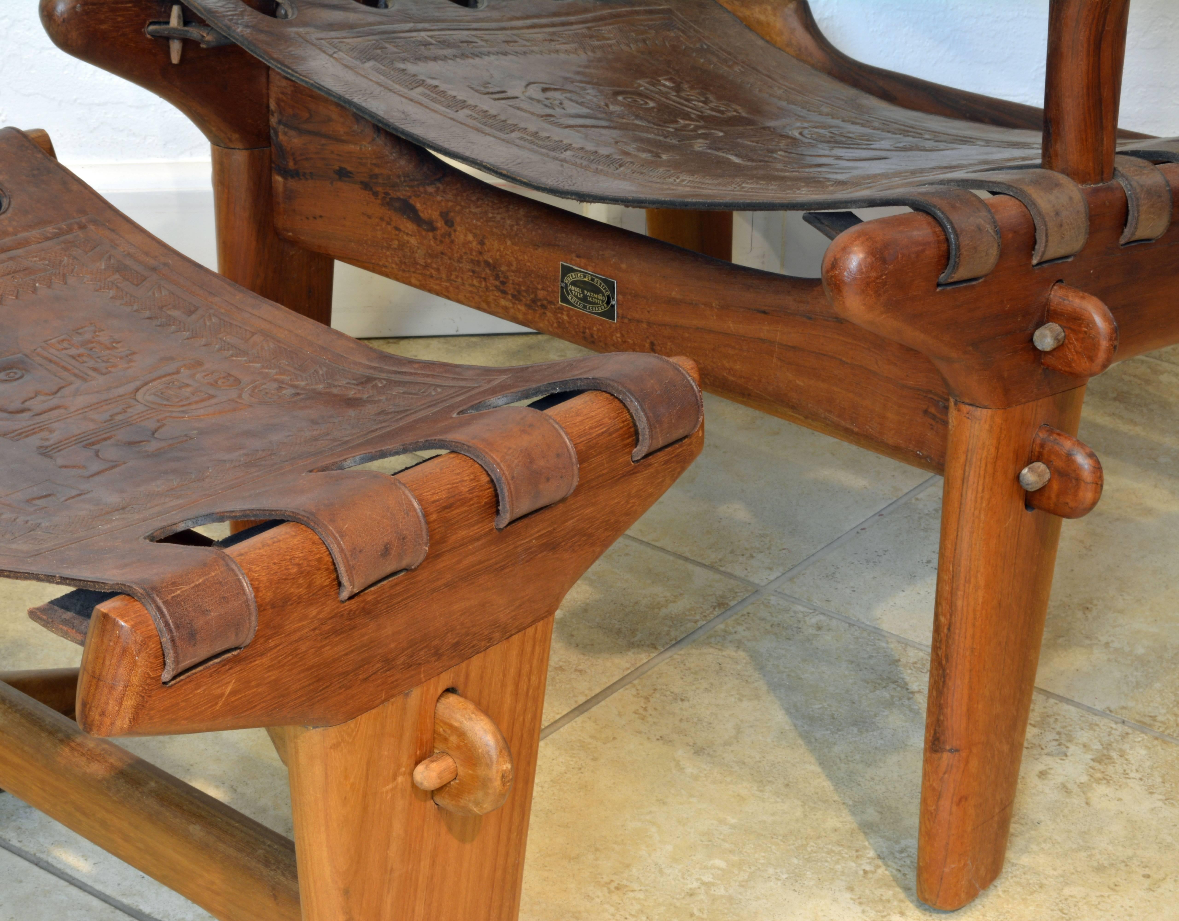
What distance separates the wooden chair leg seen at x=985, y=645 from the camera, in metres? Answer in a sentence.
In this image, the depth of the wooden chair leg seen at x=985, y=645 is roughly 1.095 metres.
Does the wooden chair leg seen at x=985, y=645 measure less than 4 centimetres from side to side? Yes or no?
No.
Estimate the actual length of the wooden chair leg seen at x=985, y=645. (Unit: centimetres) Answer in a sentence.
The estimate for the length of the wooden chair leg seen at x=985, y=645 is 28.0 centimetres.
